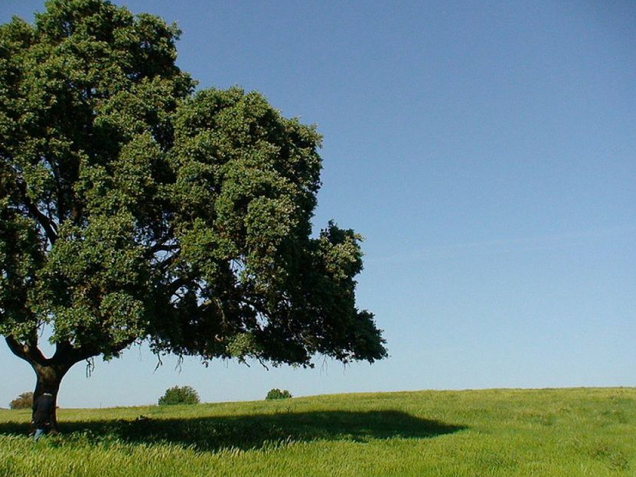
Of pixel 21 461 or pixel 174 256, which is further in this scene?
pixel 174 256

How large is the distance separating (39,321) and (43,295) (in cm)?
101

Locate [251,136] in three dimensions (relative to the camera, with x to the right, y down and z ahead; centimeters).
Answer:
(-259, -396, 2216)

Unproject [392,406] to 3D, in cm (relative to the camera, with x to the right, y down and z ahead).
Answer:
(498, 1130, 3796)

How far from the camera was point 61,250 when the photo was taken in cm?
1819

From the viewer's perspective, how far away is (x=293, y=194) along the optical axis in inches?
841

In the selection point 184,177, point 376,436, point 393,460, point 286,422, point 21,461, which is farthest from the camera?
point 286,422

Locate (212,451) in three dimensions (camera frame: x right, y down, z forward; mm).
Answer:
(-3232, 6513, 17392)

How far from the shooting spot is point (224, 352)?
2260 centimetres

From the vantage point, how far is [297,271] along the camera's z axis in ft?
76.5

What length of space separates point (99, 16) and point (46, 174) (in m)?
8.65

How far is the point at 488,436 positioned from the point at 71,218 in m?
19.0

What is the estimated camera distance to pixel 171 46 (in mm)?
26109

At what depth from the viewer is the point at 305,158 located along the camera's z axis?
2491 centimetres

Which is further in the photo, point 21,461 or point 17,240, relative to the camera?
point 17,240

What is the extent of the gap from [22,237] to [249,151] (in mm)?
8235

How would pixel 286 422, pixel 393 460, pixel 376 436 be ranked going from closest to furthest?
pixel 393 460 → pixel 376 436 → pixel 286 422

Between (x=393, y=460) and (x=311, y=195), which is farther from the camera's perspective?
(x=311, y=195)

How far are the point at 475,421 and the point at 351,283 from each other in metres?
13.1

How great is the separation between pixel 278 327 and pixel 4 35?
16.3 meters

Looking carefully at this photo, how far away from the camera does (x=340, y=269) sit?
2387cm

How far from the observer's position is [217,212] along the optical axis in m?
19.6

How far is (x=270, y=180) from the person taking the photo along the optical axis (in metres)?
19.9
